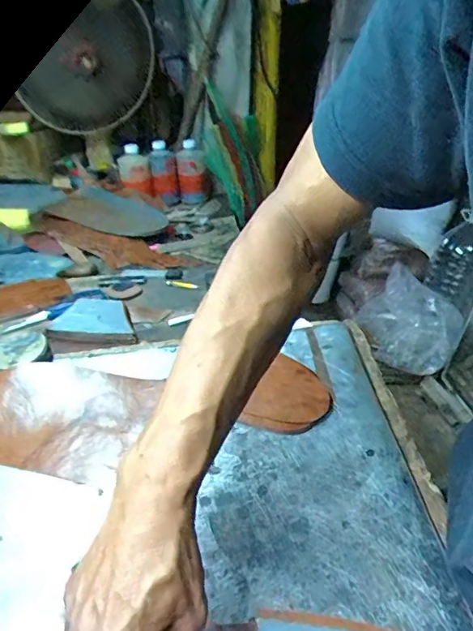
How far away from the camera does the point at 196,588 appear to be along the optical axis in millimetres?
270

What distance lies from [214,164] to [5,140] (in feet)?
1.623

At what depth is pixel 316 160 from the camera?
32.4 centimetres

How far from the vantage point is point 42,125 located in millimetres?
1088

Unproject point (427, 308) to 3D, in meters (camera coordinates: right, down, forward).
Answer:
(0.705, -0.025, 1.719)

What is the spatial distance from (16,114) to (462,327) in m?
1.586

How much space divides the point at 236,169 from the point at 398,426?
96.6 cm

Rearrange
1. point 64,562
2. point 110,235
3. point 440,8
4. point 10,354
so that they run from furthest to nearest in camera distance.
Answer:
point 110,235
point 10,354
point 64,562
point 440,8

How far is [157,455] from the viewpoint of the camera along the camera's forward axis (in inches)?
11.33

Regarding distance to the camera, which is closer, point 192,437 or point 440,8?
point 440,8

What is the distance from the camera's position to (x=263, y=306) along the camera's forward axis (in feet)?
1.091

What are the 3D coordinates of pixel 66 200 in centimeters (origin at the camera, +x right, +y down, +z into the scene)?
(-39.9, -27.0, 109.4)

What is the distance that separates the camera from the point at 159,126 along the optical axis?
160.7 cm

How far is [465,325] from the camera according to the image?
170.6 cm

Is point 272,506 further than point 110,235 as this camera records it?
No

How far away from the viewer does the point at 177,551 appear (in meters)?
0.265

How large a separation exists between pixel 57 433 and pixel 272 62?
44.45 inches

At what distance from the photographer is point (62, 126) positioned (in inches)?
42.88

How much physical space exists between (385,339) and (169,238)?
39.70 inches

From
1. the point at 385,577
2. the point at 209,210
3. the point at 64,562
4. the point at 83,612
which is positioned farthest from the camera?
the point at 209,210

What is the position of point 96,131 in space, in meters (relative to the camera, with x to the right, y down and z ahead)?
(-0.352, -0.463, 1.173)

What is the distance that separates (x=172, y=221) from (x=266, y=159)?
0.427 m
